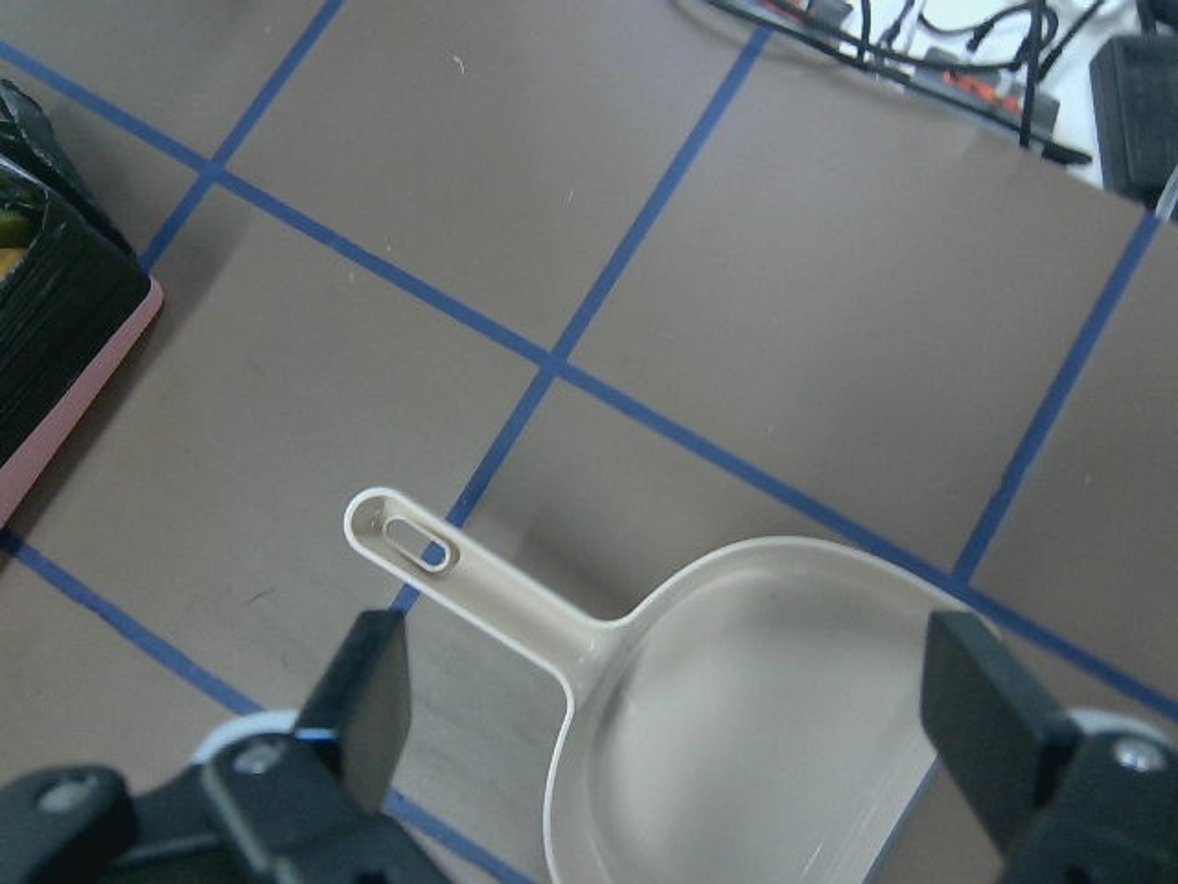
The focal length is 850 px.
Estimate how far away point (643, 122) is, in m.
0.51
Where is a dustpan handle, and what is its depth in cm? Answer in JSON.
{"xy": [391, 529], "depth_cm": 45.0}
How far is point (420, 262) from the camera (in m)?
0.49
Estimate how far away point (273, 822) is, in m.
0.09
